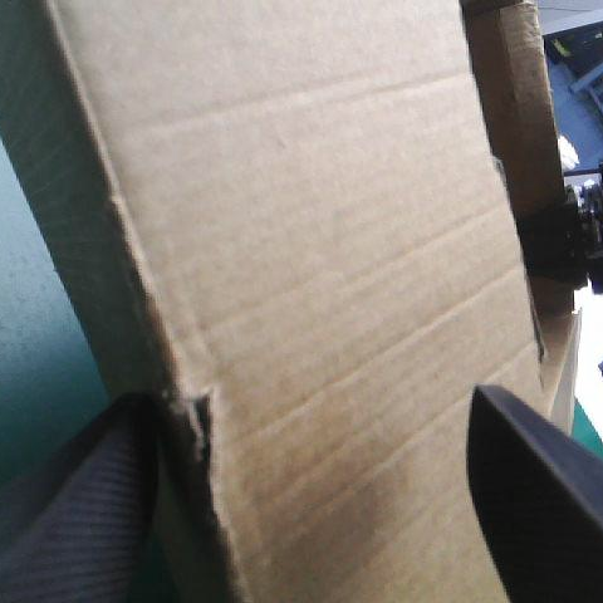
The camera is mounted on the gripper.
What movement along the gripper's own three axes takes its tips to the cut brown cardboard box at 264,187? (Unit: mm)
9 to the left; 46 up; 12 forward
